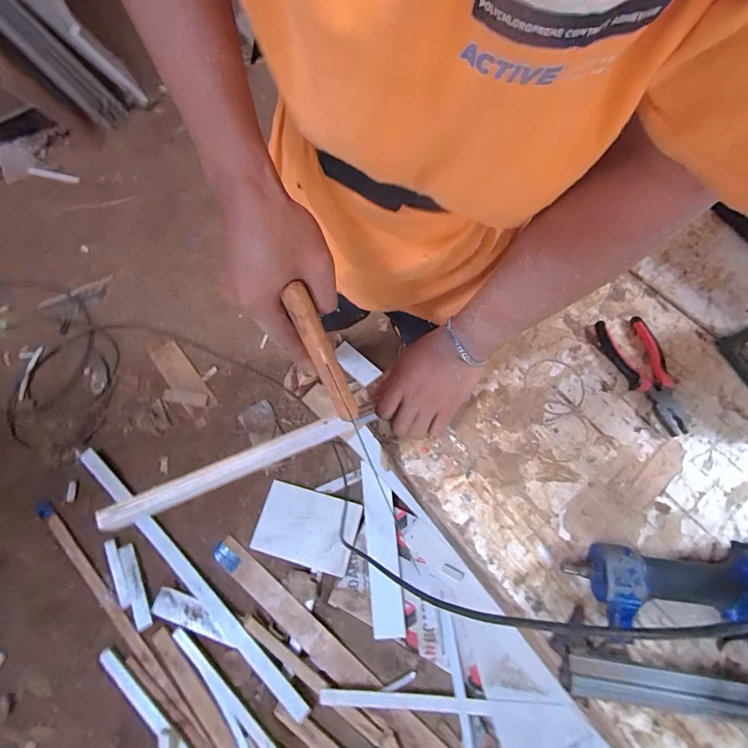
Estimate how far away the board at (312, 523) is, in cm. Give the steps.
Opposite edges: (259, 515), (353, 542)
Actual size across the line of sight ≈ 29.2 cm
Size in the image = √((353 − 259)² + (542 − 515)²) = 98 px
Focal length ≈ 380 px
Depth = focal length × actual size ÷ size in the image = 380 × 29.2 ÷ 98 = 113.2 cm
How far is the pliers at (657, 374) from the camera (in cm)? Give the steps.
Opposite edges: (597, 321), (686, 433)
Actual size across the line of sight ≈ 18.2 cm
Size in the image = √((686 − 597)² + (433 − 321)²) = 143 px
Depth = focal length × actual size ÷ size in the image = 380 × 18.2 ÷ 143 = 48.4 cm
